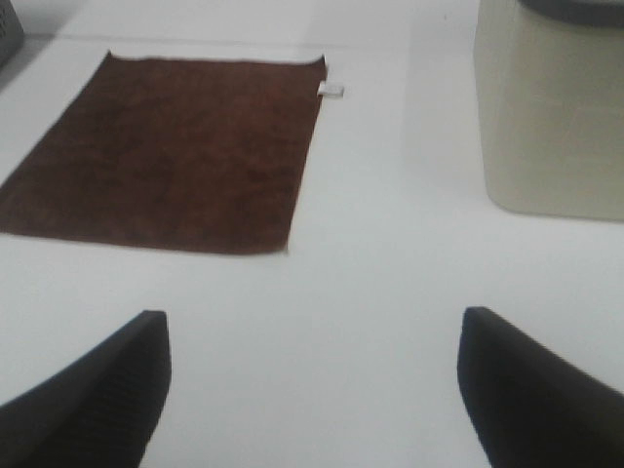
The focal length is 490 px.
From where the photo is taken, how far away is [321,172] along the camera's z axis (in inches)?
20.43

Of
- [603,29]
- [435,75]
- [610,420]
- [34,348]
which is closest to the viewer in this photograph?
[610,420]

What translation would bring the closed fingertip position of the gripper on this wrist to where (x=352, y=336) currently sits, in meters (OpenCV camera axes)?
(0.032, 0.065, 0.274)

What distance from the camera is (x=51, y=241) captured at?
0.474 meters

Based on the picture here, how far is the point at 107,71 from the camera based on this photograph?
2.152ft

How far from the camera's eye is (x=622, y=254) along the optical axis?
434mm

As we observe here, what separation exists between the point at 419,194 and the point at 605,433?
432 millimetres

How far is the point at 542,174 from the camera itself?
0.430m

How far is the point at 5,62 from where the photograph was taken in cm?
67.7

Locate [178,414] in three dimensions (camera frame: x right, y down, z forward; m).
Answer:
(-0.098, 0.145, 0.362)

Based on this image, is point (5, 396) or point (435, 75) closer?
point (5, 396)

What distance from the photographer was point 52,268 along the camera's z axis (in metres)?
0.452

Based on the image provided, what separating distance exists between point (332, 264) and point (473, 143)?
222mm

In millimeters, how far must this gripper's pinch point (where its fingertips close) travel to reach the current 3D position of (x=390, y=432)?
262

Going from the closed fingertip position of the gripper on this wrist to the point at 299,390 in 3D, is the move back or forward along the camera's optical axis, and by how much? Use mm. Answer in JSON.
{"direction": "forward", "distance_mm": 248}

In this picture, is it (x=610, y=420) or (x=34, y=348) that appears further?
(x=34, y=348)

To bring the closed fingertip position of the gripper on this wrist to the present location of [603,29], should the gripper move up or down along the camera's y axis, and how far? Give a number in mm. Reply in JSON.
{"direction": "up", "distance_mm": 154}

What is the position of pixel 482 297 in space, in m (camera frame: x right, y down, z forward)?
(0.143, 0.068, 0.412)

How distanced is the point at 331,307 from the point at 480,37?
1.203 ft

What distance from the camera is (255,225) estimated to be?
0.474 metres

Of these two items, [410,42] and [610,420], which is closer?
[610,420]

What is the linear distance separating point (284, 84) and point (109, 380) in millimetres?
571

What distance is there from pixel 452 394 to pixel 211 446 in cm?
17.8

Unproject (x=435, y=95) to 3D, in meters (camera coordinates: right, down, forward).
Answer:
(0.150, -0.149, 0.596)

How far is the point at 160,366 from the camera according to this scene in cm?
11.2

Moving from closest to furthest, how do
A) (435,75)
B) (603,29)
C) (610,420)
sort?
(610,420), (603,29), (435,75)

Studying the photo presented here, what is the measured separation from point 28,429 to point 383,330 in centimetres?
34.7
